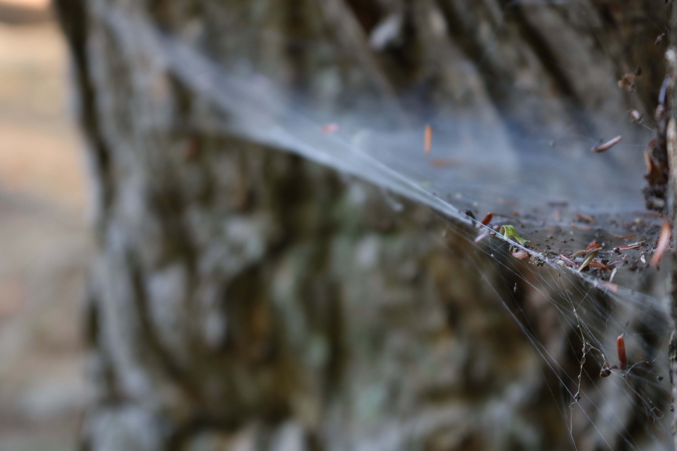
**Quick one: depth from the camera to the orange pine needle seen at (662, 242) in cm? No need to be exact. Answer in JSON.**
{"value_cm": 15}

